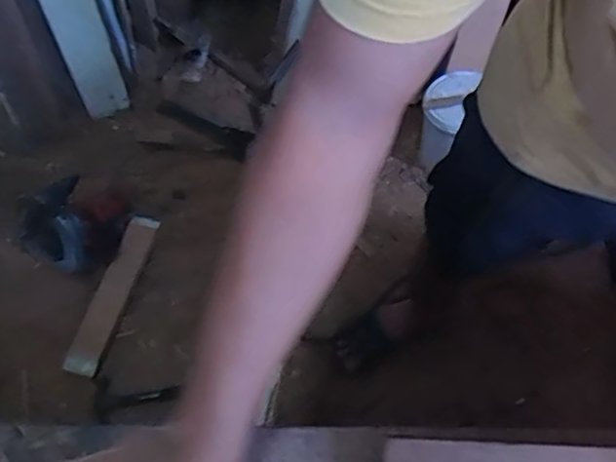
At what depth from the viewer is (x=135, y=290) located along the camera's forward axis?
1285mm

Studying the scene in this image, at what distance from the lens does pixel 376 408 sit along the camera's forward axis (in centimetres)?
120.4

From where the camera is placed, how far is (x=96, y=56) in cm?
144.5

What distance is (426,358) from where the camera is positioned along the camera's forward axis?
124.0 centimetres

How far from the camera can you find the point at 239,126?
1488 millimetres

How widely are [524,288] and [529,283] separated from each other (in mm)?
17

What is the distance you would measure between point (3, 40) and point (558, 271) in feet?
4.617

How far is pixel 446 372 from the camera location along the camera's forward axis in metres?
1.225

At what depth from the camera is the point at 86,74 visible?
1.444 m

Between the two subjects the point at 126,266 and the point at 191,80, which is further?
the point at 191,80

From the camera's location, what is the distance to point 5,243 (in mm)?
1360

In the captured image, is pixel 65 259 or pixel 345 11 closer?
pixel 345 11

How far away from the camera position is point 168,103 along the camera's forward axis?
152.5 centimetres

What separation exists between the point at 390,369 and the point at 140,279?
620 millimetres

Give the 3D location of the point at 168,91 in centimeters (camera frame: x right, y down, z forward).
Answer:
(-39.7, -39.7, 155.4)

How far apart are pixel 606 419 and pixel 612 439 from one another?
712 millimetres

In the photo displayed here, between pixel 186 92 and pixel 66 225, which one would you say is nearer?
pixel 66 225

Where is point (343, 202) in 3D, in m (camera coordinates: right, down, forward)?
(0.024, -0.020, 0.374)

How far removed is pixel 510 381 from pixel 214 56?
1108 mm

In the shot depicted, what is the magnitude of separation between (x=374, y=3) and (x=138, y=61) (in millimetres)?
1452

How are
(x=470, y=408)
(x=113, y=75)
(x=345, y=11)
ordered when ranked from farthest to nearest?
(x=113, y=75) → (x=470, y=408) → (x=345, y=11)

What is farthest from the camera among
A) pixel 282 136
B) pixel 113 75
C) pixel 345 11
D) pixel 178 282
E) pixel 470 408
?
pixel 113 75

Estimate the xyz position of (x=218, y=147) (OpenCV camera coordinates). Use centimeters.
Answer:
(-23.7, -22.2, 145.7)
